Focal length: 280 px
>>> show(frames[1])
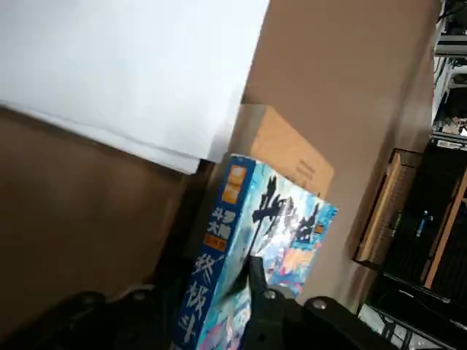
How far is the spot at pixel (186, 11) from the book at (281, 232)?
Roughly 12.1 cm.

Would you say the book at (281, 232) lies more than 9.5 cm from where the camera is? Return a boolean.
true

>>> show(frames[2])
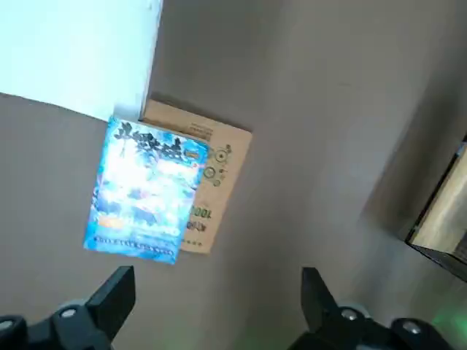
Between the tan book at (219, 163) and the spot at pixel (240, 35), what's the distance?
My estimate is 19.7 cm.

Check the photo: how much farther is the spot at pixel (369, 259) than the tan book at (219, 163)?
The spot at pixel (369, 259) sits 19.0 cm further back.

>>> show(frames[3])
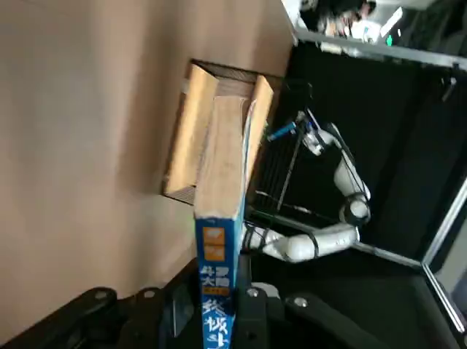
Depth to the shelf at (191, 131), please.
It's about 65.4 cm away.

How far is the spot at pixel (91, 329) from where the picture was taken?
9.1 cm or so.

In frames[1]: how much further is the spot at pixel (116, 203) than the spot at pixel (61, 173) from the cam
2.2 cm more distance.

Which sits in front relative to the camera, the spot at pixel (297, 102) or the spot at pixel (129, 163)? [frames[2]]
It looks like the spot at pixel (129, 163) is nearer.

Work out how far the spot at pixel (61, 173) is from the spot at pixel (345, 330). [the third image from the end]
About 10.9 cm, straight-line.

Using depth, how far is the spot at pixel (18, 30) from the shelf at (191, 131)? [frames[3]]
roughly 40.4 cm

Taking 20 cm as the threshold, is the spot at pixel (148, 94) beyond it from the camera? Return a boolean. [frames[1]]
false

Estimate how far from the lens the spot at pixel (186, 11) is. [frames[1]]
The camera is 11.9 cm from the spot at pixel (186, 11).

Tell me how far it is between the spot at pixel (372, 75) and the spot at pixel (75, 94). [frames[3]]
About 164.5 cm, straight-line.

